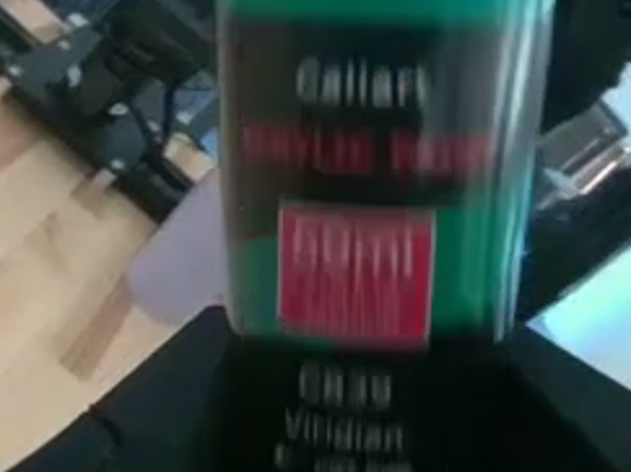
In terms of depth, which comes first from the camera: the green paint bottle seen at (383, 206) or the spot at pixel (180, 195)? green paint bottle seen at (383, 206)
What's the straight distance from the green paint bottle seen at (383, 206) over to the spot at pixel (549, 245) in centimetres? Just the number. 62.4
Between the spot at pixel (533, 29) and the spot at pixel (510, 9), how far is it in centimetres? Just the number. 0.4
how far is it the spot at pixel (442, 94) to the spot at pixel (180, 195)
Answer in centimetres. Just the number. 64.9
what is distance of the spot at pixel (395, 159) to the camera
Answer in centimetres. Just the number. 7.6
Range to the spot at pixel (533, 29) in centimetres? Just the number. 7.6
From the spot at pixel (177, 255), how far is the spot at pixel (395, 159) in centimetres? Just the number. 52.1
